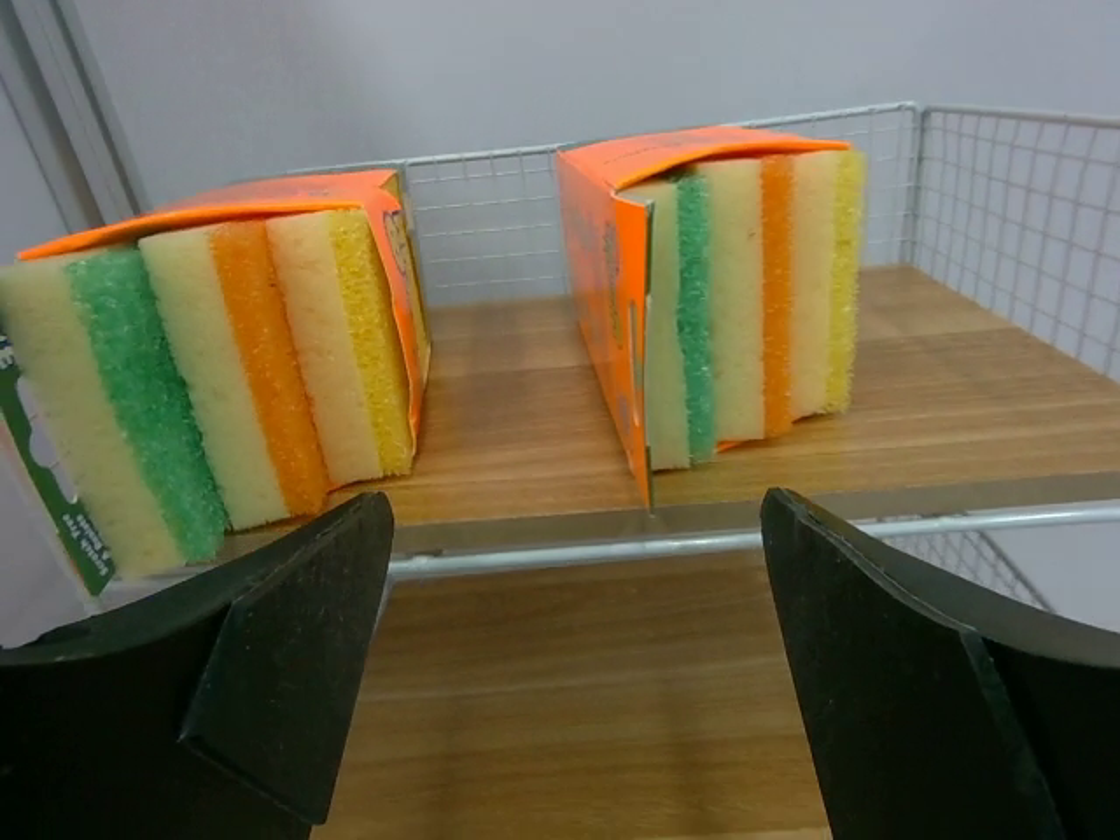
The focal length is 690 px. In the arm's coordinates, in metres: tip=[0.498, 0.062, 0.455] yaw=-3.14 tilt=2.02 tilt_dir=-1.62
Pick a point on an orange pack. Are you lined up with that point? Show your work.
Orange pack: at (608, 231)
Spot straight below the gripper: below the image
Gap right in the image: about 0.014 m
Gap up in the image: about 0.036 m
Image right, in the arm's axes = (cos(yaw), sin(yaw)) = (cos(-3.14), sin(-3.14)) = (-1.000, -0.002)
Image up, in the arm's axes = (-sin(yaw), cos(yaw)) = (0.002, -1.000)
Move = gap right * image right + gap up * image up = 0.014 * (-1.000, -0.002) + 0.036 * (0.002, -1.000) = (-0.014, -0.036) m
Target = tip + move = (0.498, 0.062) + (-0.014, -0.036) = (0.484, 0.026) m
Distance to move = sqrt((-0.014)^2 + (-0.036)^2) = 0.039 m
Lined up (within 0.02 m)? 0.039 >= 0.02, so no
